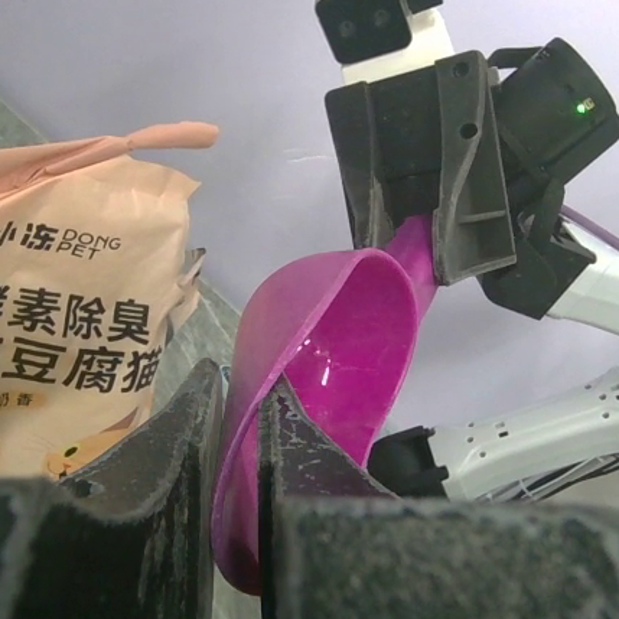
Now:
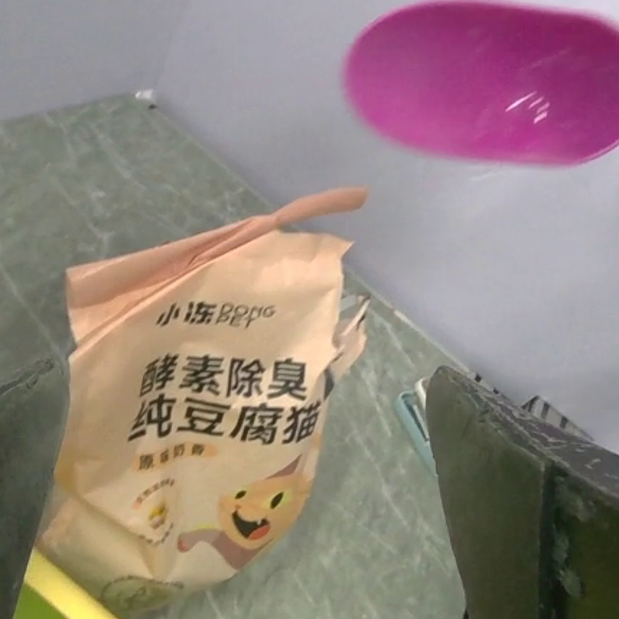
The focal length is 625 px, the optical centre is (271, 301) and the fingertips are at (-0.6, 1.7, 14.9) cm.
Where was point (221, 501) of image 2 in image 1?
[48, 459]
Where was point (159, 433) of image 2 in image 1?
out of view
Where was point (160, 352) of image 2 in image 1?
out of view
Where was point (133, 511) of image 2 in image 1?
out of view
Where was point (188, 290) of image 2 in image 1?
[28, 208]
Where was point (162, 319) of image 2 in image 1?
out of view
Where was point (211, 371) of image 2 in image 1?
[47, 307]
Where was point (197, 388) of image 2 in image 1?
[29, 326]
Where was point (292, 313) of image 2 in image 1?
[137, 249]
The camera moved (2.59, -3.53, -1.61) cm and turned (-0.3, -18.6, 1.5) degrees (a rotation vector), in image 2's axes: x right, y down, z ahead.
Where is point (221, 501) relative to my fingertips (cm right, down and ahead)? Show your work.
Same point in image 1: (48, 459)
Lens distortion: small
Corrected for the turn = (48, 459) rotated by (0.3, 18.6, -1.5) degrees = (264, 449)
Shift in y = 449 − 501 = -52 px
Pixels from centre = 449 − 301 = 148 px
Depth = (focal length × move down − pixels from centre × move ahead) ÷ shift = (625 × (-3.53) − 148 × (-1.61)) ÷ (-52) = (-2206.25 − (-238.28)) ÷ (-52) = -1967.97 ÷ (-52) = 37.8 cm
Right of the camera = (x − centre x) × depth ÷ focal length = (221 − 271) × 37.8 ÷ 625 = -3.0 cm
Down from the camera = (y − centre y) × depth ÷ focal length = (501 − 301) × 37.8 ÷ 625 = 12.1 cm
Offset = (right, down, depth) − fingertips = (-3.0, 12.1, 37.8) − (-0.6, 1.7, 14.9) = (-2.4, 10.4, 22.9) cm
If I closed now, would that point be between the fingertips? no
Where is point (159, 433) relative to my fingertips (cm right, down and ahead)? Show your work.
Same point in image 1: out of view, so can't triangulate
Estimated depth ≈ 34.6 cm
Right of the camera = (x − centre x) × depth ÷ focal length = (159 − 271) × 34.6 ÷ 625 = -6.2 cm
Down from the camera = (y − centre y) × depth ÷ focal length = (433 − 301) × 34.6 ÷ 625 = 7.3 cm
Offset = (right, down, depth) − fingertips = (-6.2, 7.3, 34.6) − (-0.6, 1.7, 14.9) = (-5.6, 5.6, 19.7) cm
If I closed now, would that point be between the fingertips? no
